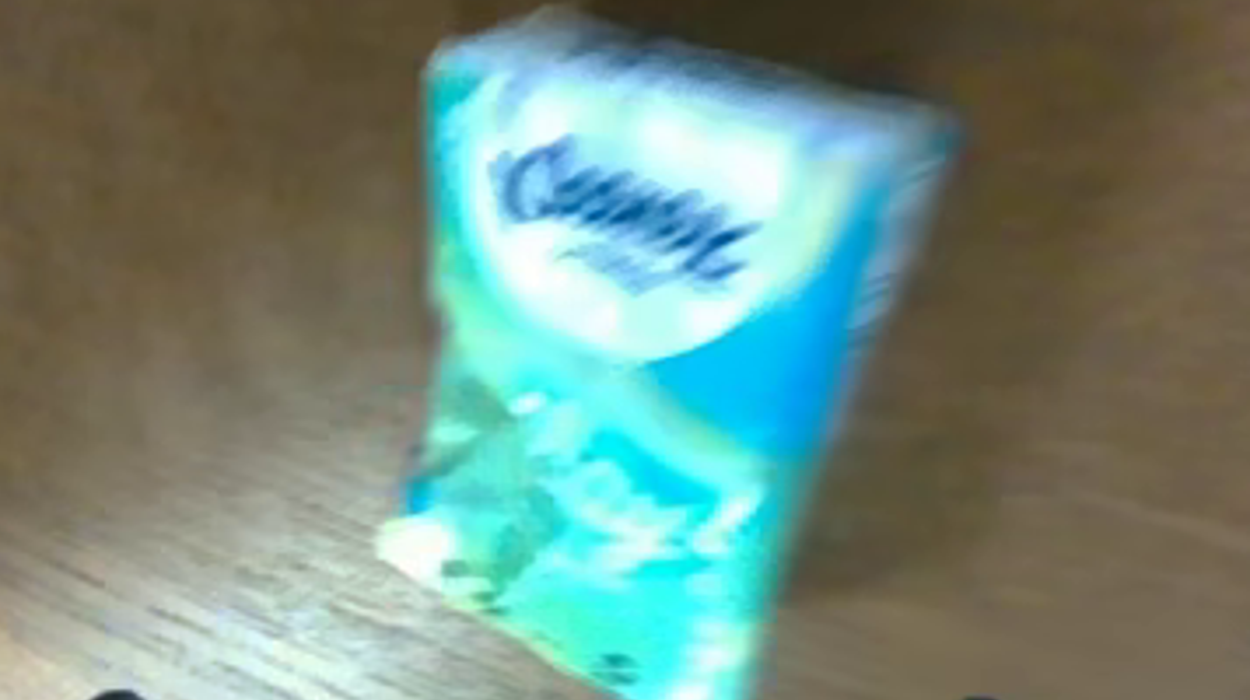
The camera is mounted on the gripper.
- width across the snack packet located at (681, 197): 4.7 cm
